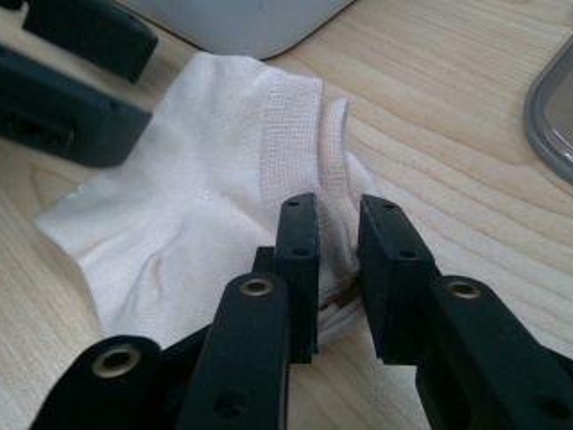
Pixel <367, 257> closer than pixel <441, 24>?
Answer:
Yep
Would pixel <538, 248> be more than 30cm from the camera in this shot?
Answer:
Nope
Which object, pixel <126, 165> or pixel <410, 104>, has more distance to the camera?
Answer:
Pixel <410, 104>
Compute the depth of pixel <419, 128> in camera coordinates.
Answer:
15.3cm
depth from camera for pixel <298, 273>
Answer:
7.2cm
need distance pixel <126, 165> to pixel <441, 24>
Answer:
16.2cm
